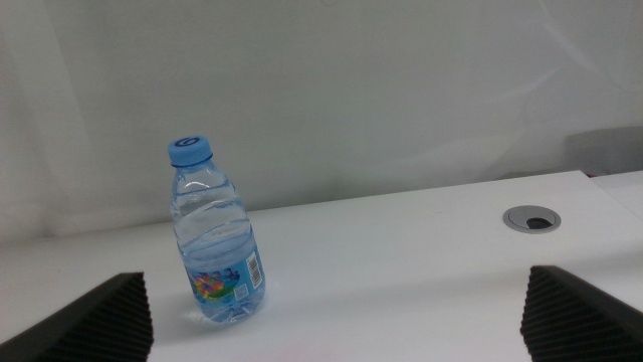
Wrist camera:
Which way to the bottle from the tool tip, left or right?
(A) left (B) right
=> (A) left
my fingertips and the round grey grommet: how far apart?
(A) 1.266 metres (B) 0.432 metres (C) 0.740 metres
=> (B) 0.432 metres
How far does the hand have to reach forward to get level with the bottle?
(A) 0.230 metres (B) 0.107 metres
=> (A) 0.230 metres
